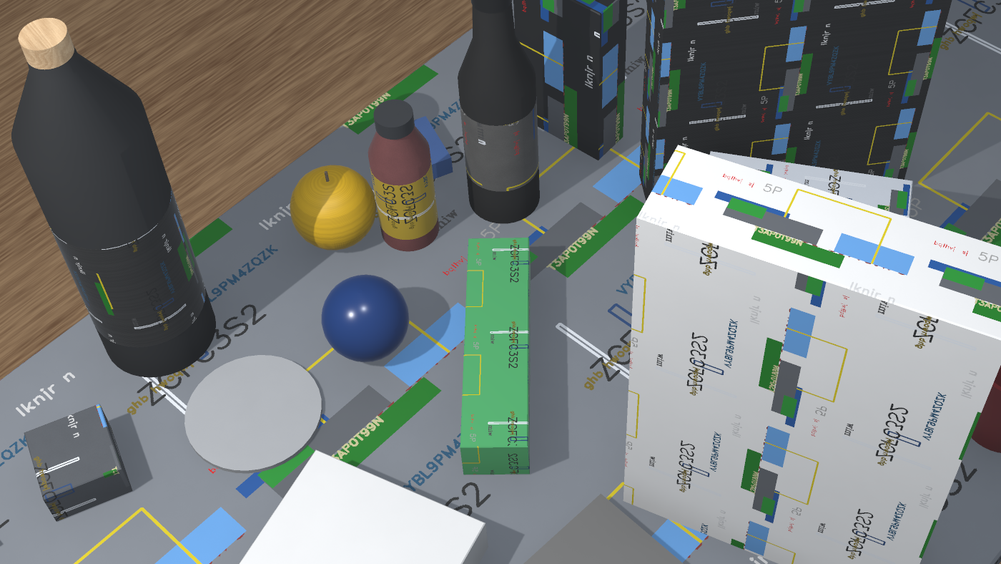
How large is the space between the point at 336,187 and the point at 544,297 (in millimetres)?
187

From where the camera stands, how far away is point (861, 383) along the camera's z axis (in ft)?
2.542

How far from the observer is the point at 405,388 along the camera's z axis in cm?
106.9

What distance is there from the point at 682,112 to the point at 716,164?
0.950 ft

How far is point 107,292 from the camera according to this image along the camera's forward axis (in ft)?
3.289

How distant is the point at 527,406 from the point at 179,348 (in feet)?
0.900

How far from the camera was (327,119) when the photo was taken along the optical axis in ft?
7.085

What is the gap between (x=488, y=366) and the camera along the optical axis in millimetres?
1031

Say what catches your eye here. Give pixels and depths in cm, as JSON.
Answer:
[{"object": "bottle", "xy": [110, 206], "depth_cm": 93.6}, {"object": "coaster", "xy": [253, 414], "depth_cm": 105.6}]

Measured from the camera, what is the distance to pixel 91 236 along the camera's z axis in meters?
0.953

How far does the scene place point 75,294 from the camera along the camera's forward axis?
1.967 metres

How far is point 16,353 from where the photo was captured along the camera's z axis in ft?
6.256

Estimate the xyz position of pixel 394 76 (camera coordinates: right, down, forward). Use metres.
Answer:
(-0.167, -0.323, 2.211)

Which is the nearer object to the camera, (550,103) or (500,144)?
(500,144)

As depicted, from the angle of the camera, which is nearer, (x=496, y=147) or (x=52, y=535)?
(x=52, y=535)

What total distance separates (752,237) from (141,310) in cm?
48.4

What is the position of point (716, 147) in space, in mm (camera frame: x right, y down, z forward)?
(168, -105, 1097)

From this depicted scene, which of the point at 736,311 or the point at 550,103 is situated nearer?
the point at 736,311
